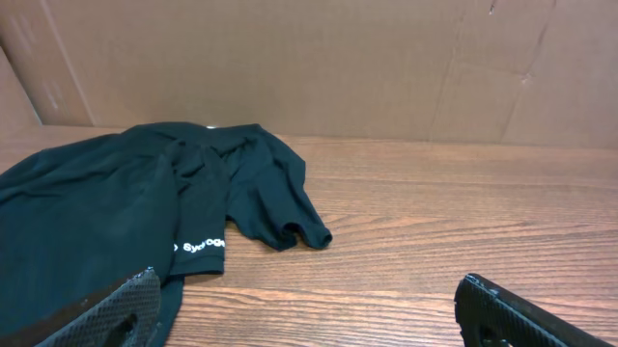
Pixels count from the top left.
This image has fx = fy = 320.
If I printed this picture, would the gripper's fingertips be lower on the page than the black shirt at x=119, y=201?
Yes.
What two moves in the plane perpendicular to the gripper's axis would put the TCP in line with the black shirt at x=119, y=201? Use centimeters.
You'd move 22.5cm left and 11.9cm down.
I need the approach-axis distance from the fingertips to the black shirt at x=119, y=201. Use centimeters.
It's 24.6cm.
